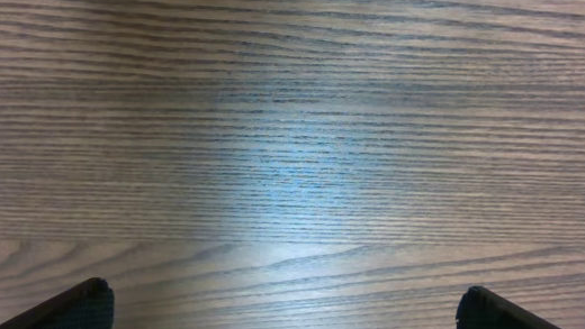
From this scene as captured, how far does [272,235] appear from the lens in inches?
7.58

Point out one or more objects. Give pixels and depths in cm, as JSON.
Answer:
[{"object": "table", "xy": [287, 102], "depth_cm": 15.1}]

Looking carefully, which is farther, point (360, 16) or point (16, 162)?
point (16, 162)

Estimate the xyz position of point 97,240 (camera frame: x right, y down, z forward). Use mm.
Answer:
(-106, 42, 195)

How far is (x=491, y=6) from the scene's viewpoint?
0.131 metres

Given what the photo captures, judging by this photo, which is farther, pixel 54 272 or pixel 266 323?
pixel 266 323

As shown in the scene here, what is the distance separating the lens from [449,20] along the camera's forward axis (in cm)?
13.3

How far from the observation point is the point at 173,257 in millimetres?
202

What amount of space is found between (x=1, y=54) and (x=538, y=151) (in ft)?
0.746

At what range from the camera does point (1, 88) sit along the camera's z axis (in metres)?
0.147

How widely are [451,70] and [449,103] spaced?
0.047 ft

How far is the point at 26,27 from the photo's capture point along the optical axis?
13.4cm

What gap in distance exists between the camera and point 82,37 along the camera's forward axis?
136 mm

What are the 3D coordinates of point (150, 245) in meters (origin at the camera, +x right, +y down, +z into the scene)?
(-0.078, 0.044, 0.197)

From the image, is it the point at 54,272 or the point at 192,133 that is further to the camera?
the point at 54,272

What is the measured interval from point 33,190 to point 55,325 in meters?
0.134

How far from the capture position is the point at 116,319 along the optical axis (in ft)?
0.774

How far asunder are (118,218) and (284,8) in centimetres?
13.2
